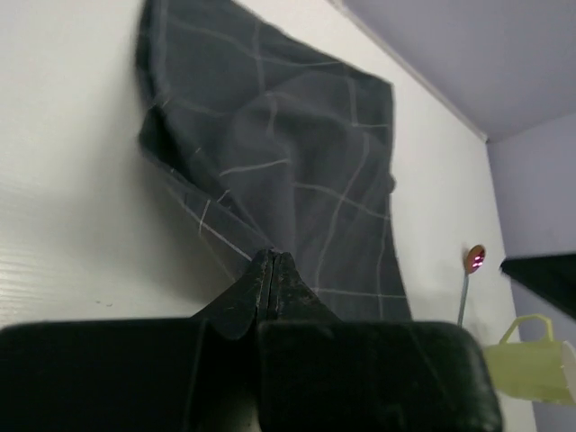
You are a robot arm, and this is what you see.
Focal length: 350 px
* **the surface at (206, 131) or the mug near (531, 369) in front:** surface at (206, 131)
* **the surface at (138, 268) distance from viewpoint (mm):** 242
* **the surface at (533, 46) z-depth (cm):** 60.0
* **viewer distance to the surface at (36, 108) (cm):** 22.6
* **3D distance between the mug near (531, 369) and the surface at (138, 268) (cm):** 52.3
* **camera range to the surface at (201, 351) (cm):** 4.0
